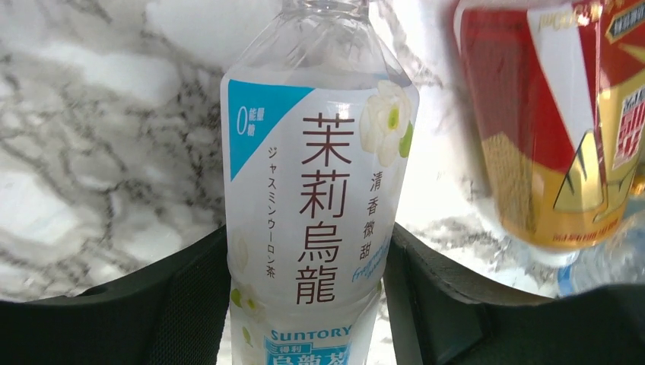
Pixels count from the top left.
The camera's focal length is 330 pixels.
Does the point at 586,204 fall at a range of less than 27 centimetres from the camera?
Yep.
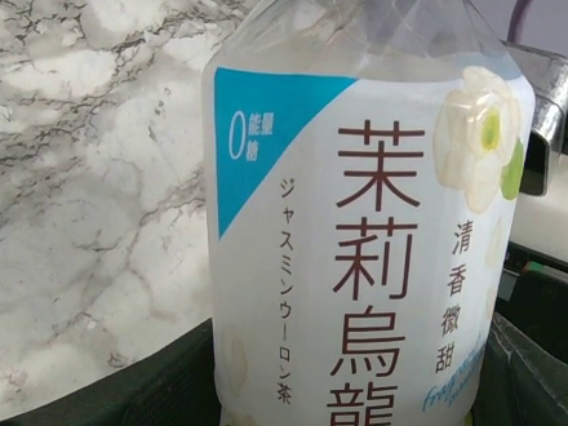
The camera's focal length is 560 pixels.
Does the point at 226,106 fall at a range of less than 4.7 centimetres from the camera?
Nope.
